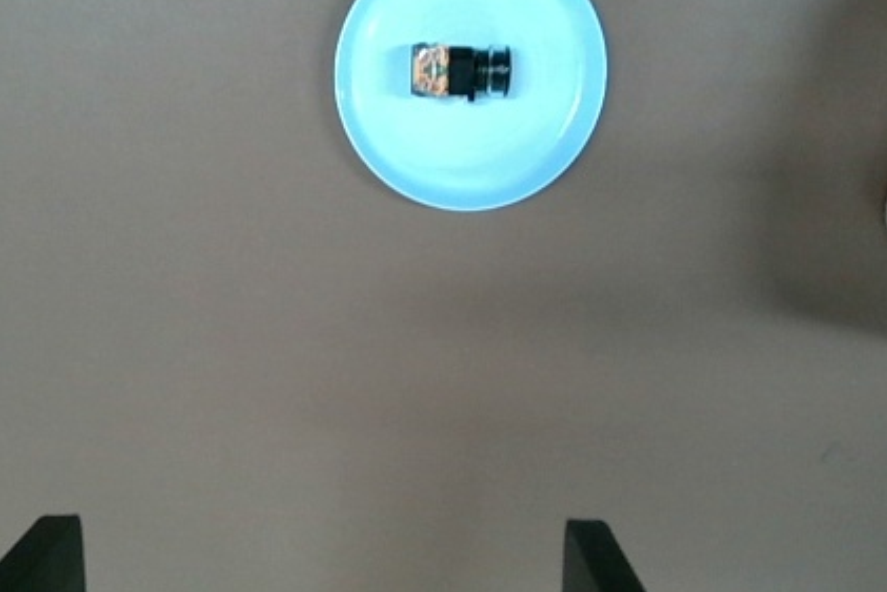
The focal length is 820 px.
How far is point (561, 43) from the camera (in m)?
0.560
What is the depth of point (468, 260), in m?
0.607
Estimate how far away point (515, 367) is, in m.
0.627
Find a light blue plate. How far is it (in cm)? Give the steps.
Pixel: (449, 152)
Endpoints: (336, 71), (605, 71)
Size in pixels = 605 − 336 = 269 px
Actual size ≈ 18.4 cm
Depth = focal length × actual size ÷ size in pixels = 820 × 18.4 ÷ 269 = 56.1 cm
